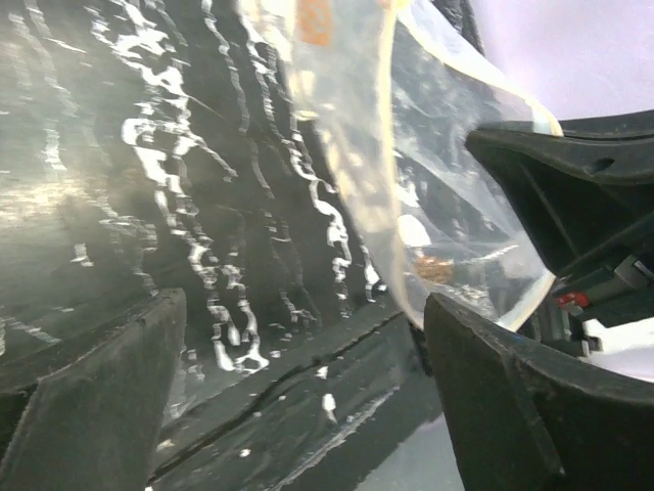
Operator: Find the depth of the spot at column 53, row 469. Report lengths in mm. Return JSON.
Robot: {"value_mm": 72}
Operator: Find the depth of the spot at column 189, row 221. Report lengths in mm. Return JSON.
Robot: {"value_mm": 337}
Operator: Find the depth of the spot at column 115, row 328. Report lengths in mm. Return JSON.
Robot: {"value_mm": 105}
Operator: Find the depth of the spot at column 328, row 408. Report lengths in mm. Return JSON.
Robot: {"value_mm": 403}
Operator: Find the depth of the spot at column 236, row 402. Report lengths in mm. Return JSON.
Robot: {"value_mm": 347}
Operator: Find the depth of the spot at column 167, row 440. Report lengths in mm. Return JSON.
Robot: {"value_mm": 311}
